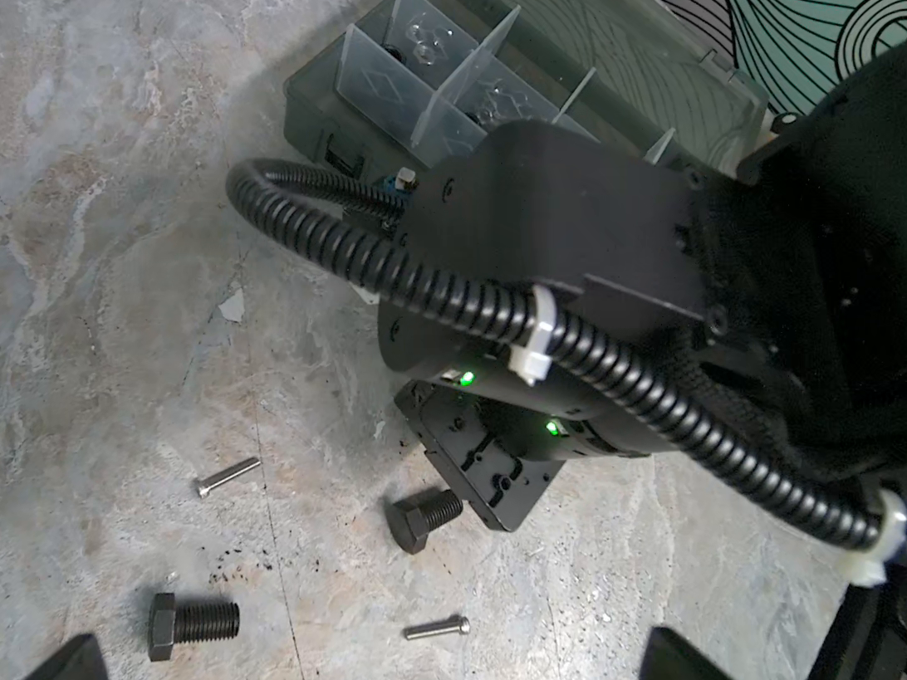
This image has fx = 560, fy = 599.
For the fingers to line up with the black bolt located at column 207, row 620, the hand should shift 0.081 metres to the left.
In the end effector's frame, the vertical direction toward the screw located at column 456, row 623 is down.
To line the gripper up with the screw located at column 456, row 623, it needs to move 0.043 metres to the right.
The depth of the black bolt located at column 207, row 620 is 0.267 metres.
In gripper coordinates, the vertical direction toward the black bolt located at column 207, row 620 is down.
